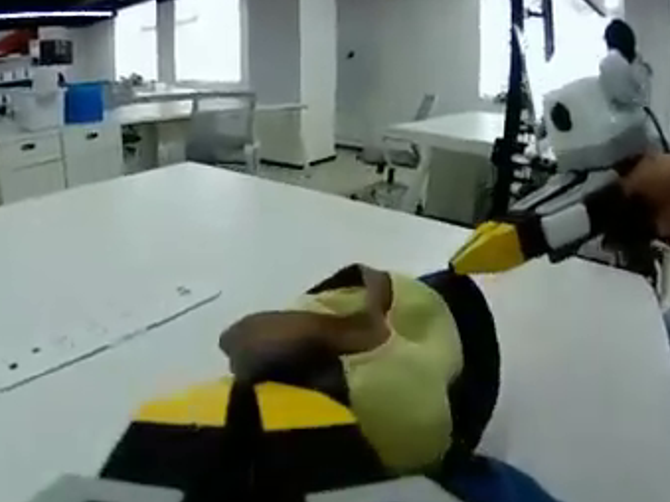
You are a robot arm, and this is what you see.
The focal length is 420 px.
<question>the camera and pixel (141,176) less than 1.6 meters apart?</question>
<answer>yes</answer>
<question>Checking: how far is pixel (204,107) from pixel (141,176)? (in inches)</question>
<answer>roughly 72.6 inches</answer>
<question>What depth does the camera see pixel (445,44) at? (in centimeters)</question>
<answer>roughly 442.1 centimeters</answer>
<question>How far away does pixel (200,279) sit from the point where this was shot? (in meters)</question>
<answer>roughly 0.531 meters</answer>
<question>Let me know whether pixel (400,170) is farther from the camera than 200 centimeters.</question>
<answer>yes</answer>
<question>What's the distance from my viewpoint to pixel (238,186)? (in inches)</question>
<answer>roughly 37.3 inches</answer>
